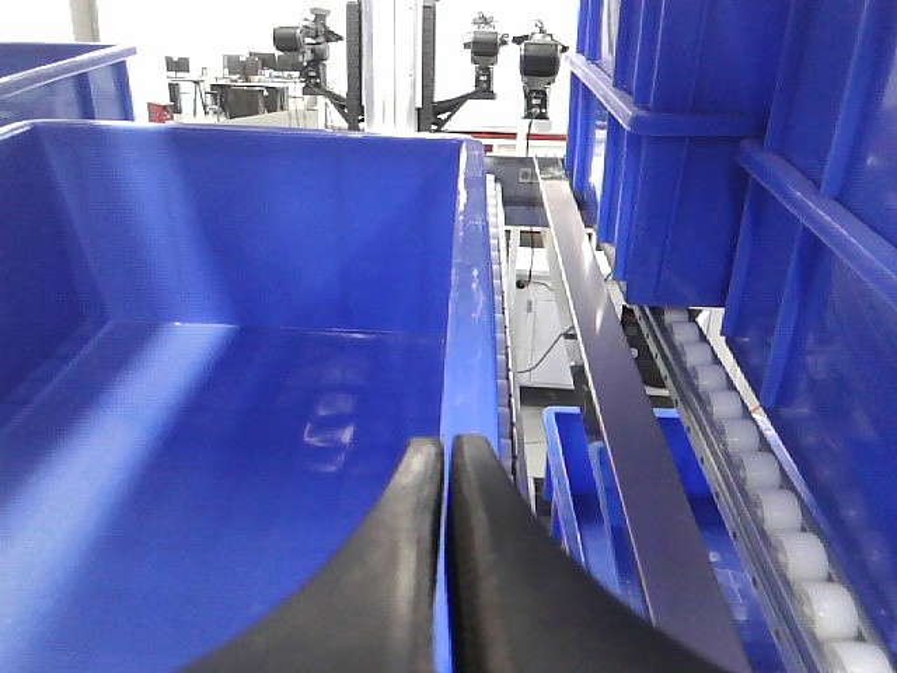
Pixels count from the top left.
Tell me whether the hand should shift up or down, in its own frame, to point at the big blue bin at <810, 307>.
Down
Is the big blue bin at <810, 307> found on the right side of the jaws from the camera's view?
Yep
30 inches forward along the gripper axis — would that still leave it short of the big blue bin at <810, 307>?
Nope
